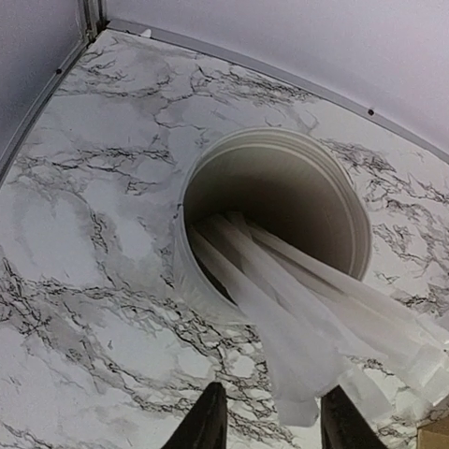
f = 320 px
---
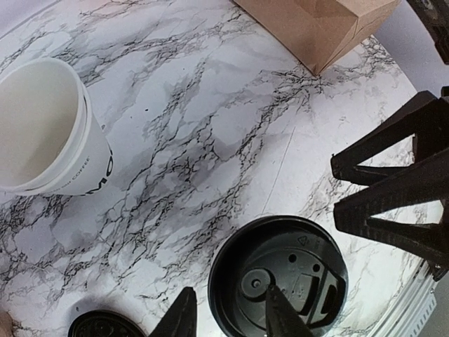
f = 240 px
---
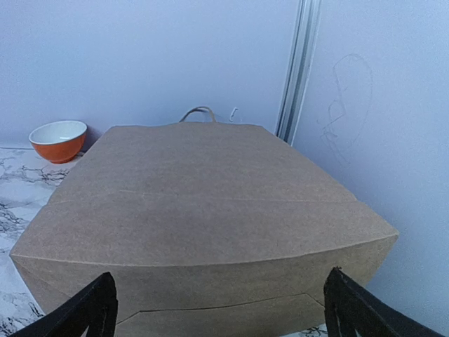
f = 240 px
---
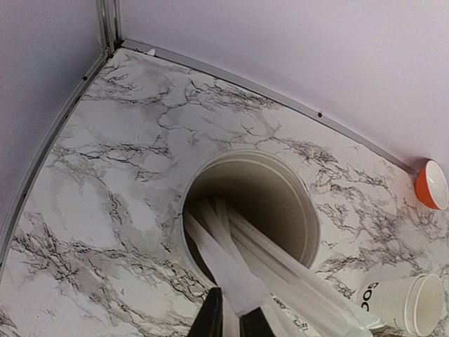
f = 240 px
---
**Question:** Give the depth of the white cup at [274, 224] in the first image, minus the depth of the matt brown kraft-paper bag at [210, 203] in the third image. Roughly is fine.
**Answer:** 10 cm

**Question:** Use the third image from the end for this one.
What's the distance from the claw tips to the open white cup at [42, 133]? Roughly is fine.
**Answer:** ~20 cm

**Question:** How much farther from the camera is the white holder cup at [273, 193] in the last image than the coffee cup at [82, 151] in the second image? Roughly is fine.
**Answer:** 8 cm

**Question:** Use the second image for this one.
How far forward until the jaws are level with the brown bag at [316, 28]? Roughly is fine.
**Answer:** ~26 cm

